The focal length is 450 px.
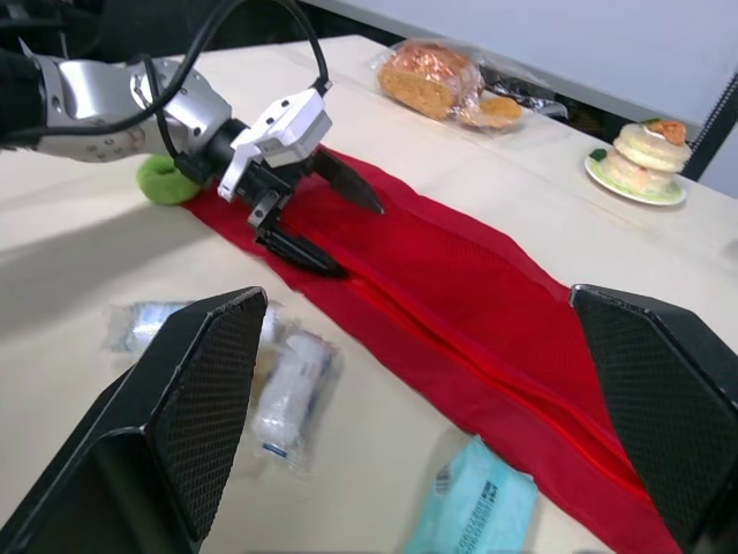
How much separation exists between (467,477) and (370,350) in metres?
0.102

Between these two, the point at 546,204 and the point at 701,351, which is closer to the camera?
the point at 701,351

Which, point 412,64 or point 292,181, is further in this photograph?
point 412,64

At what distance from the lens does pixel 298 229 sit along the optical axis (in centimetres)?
37.5

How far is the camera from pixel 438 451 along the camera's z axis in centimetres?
25.1

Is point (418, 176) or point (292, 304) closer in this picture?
point (292, 304)

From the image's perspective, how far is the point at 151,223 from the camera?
36.3 cm

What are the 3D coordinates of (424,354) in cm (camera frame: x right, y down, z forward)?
(3.3, 5.0, 29.3)

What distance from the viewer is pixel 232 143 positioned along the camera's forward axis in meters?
0.322

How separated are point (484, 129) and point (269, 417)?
489 millimetres

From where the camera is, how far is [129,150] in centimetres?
32.2

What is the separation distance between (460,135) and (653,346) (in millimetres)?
557

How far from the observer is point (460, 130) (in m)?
0.601

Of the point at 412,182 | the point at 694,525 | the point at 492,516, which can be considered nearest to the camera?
the point at 694,525

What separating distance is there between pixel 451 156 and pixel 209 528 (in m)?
0.518

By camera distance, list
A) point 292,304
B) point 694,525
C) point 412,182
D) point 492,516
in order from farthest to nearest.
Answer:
point 412,182 > point 292,304 > point 492,516 > point 694,525

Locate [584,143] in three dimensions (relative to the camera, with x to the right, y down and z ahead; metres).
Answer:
(0.299, -0.189, 0.634)

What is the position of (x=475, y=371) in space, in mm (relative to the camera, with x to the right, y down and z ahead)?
(66, 61, 291)

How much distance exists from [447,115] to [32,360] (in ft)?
1.749

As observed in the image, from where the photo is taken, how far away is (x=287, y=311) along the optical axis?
314 mm

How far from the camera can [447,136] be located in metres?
0.582

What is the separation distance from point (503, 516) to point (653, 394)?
161mm

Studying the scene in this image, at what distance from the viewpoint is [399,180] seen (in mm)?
455
